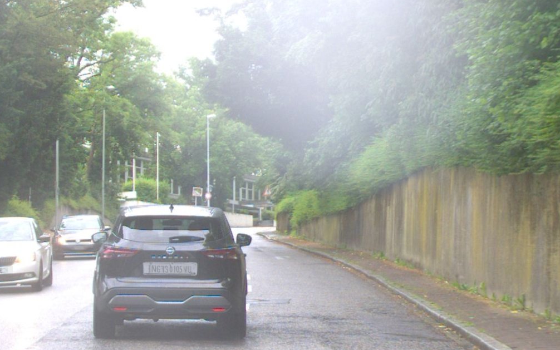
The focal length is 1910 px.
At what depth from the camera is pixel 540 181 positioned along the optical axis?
90.4ft

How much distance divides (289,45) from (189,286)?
53030mm

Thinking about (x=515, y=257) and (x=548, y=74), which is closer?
(x=548, y=74)

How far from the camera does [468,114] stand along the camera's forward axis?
31.3m

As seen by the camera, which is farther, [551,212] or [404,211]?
[404,211]

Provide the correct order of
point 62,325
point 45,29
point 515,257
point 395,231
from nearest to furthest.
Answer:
point 62,325 → point 515,257 → point 395,231 → point 45,29

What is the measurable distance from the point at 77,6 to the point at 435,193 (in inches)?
1386

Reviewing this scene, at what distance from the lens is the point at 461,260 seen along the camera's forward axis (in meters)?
39.3

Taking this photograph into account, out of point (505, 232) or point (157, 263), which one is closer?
point (157, 263)

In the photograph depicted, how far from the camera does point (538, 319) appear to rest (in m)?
25.3

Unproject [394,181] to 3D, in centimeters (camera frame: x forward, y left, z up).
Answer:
(5451, -328, -19)

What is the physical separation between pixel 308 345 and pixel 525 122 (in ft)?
12.2

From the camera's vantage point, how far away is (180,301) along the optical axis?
70.9 ft

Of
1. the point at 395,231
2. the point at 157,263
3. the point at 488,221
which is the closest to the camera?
the point at 157,263

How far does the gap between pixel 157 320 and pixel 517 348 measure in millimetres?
4205

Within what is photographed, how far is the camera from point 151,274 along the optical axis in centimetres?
2162

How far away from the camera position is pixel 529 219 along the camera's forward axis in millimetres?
28657

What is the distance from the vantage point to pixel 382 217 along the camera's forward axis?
62.7 metres

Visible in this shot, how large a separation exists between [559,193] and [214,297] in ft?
20.1

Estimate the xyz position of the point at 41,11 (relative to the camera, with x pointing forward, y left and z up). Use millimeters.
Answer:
(76540, 9568, 6483)

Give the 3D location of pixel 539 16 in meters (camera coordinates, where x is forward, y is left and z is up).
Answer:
(24.72, -3.35, 2.02)

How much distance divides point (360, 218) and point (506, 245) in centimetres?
4051

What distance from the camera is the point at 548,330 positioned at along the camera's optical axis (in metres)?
23.0
